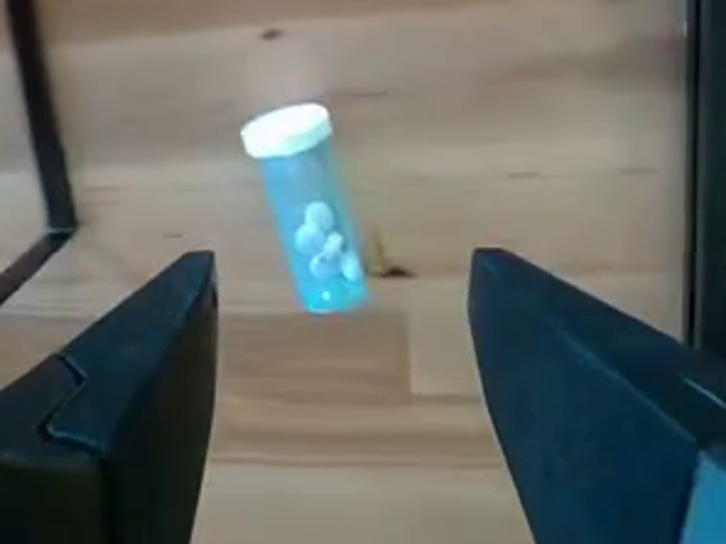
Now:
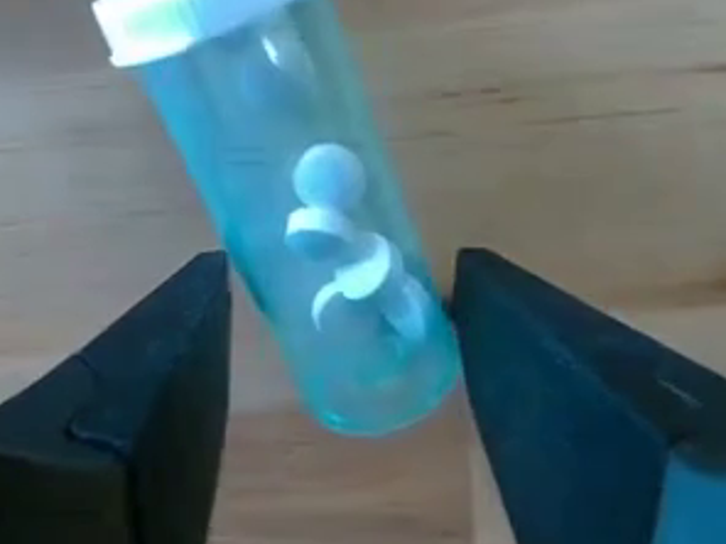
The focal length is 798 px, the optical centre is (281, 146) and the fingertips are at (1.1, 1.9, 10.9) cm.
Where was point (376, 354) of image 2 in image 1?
[335, 284]
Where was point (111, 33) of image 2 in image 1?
[248, 144]
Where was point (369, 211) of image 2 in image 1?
[334, 227]
